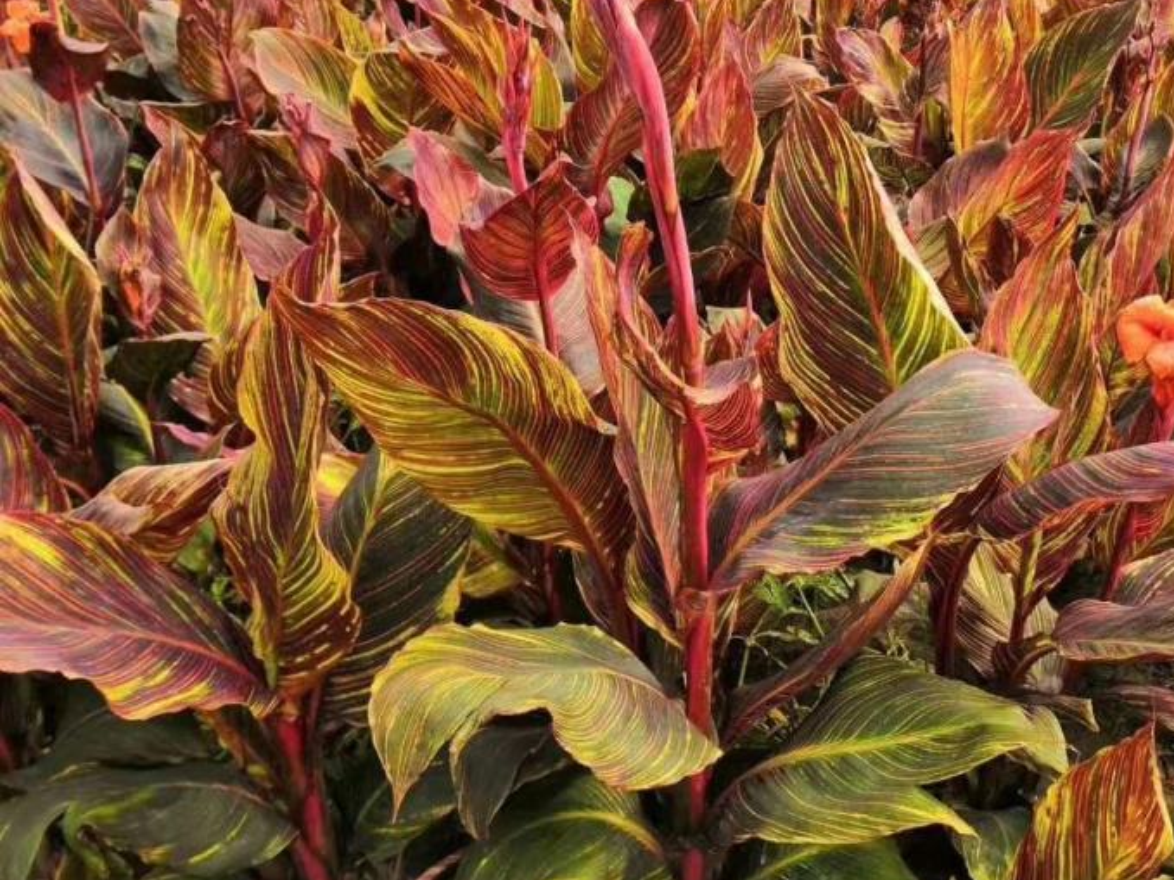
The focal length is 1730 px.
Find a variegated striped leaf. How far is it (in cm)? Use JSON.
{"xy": [286, 495], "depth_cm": 152.6}
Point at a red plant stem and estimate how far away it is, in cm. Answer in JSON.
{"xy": [692, 372], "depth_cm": 137.0}
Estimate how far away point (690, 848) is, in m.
1.746
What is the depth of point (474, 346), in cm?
140.1
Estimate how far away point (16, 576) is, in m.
1.455
